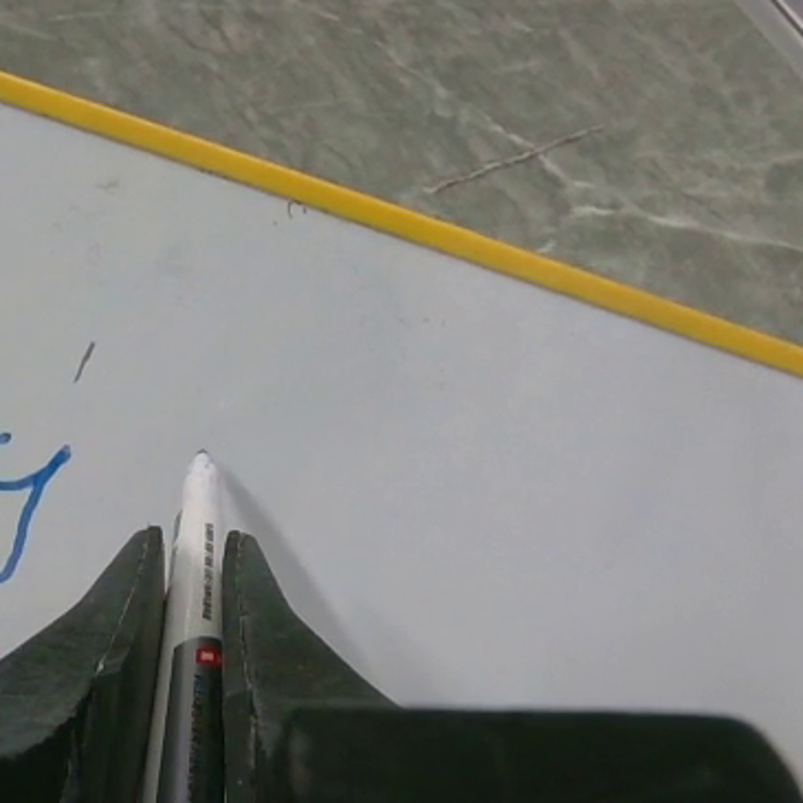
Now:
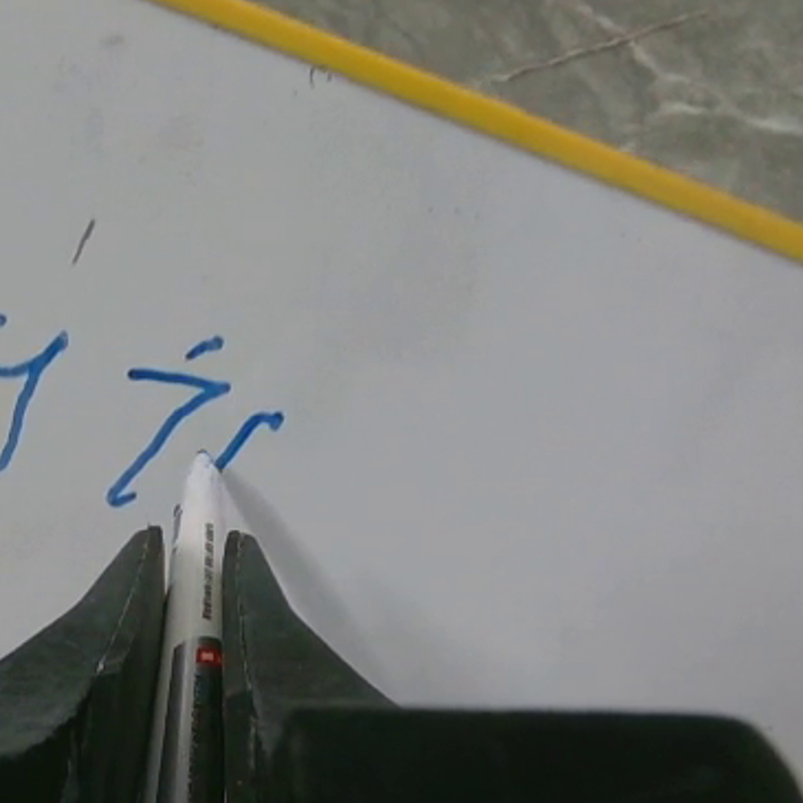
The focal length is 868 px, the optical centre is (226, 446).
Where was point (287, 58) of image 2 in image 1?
[266, 194]
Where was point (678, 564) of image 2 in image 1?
[647, 621]
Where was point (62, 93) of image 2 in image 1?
[63, 231]
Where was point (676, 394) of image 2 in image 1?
[628, 467]
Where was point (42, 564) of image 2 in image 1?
hidden
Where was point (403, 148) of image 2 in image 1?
[373, 266]
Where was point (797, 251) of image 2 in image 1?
[717, 337]
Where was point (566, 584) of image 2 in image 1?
[548, 648]
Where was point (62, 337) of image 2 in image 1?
[65, 450]
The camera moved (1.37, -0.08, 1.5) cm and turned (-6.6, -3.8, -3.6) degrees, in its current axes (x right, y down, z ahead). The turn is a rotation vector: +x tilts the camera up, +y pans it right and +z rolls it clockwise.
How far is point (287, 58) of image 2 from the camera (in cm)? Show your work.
In image 1: (266, 194)
Lens distortion: small
Corrected for the turn = (266, 194) rotated by (6.6, 3.8, 3.6) degrees = (347, 85)
Shift in x = 347 - 287 = 60 px
Pixels from centre = 347 - 226 = 121 px
Depth = (focal length · move right - pixels from centre · move ahead) / shift = (868 · 1.37 - 121 · 1.5) / 60 = (1189.16 - 181.5) / 60 = 1007.66 / 60 = 16.8 cm
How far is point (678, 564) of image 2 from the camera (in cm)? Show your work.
In image 1: (647, 621)
Lens distortion: small
Corrected for the turn = (647, 621) rotated by (6.6, 3.8, 3.6) degrees = (703, 551)
Shift in x = 703 - 678 = 25 px
Pixels from centre = 703 - 226 = 477 px
Depth = (focal length · move right - pixels from centre · move ahead) / shift = (868 · 1.37 - 477 · 1.5) / 25 = (1189.16 - 715.5) / 25 = 473.66 / 25 = 18.9 cm
